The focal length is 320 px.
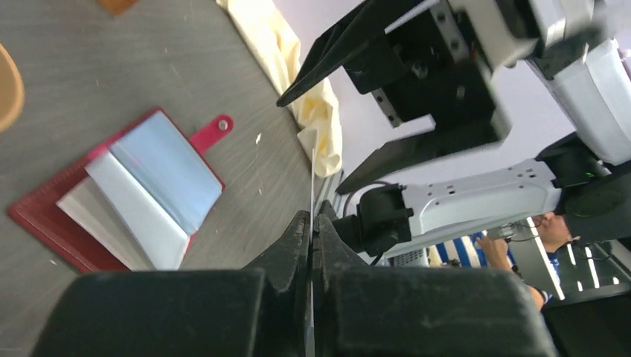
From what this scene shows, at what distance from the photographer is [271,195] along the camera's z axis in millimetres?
443

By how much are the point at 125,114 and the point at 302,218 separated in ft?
0.711

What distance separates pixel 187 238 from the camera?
0.889 feet

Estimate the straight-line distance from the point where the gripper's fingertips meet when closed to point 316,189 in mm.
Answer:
457

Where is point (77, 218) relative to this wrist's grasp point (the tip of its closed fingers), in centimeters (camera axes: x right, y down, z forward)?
(-14.0, 0.5, 4.1)

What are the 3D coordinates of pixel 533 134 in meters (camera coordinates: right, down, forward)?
(0.466, -0.099, 0.681)

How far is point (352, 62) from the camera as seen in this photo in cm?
25.3

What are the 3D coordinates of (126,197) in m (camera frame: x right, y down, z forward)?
(-0.134, 0.012, 0.227)

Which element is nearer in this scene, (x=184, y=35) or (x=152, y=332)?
(x=152, y=332)

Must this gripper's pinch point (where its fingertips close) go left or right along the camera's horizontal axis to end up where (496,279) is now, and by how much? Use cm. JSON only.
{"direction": "right", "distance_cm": 2.2}

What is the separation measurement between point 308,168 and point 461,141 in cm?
39.4

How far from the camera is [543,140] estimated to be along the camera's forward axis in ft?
2.247

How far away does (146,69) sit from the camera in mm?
309

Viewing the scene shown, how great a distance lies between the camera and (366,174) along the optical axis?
0.251 m

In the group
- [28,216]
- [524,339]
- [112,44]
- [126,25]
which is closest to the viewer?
[524,339]

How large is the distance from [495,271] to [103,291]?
4.2 centimetres

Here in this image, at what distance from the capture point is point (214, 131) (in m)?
0.341

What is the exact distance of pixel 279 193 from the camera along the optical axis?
46.6 centimetres

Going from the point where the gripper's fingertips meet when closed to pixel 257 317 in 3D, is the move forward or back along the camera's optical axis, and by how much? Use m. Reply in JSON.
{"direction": "back", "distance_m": 0.114}

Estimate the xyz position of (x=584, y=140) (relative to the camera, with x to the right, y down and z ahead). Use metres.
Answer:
(0.311, -0.047, 0.367)

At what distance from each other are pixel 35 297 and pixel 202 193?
147mm

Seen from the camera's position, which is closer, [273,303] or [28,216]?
[273,303]

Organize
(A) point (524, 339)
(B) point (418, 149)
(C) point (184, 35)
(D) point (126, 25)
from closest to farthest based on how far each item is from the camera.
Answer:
1. (A) point (524, 339)
2. (B) point (418, 149)
3. (D) point (126, 25)
4. (C) point (184, 35)

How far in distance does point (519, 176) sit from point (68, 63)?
51.3cm

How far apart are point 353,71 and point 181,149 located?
0.170 meters

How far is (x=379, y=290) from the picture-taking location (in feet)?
0.108

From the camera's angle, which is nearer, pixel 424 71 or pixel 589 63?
pixel 424 71
